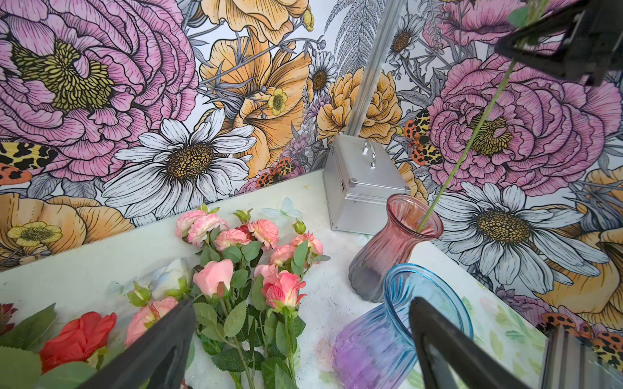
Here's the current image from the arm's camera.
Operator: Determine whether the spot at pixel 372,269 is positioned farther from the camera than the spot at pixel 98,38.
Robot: yes
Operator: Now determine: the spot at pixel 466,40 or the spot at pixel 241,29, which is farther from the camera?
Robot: the spot at pixel 466,40
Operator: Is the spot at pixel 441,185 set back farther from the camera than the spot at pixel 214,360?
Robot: yes
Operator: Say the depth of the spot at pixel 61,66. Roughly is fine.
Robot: 12 inches
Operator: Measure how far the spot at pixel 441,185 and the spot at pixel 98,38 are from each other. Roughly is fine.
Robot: 32 inches
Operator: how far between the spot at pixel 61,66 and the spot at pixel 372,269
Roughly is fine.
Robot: 23 inches
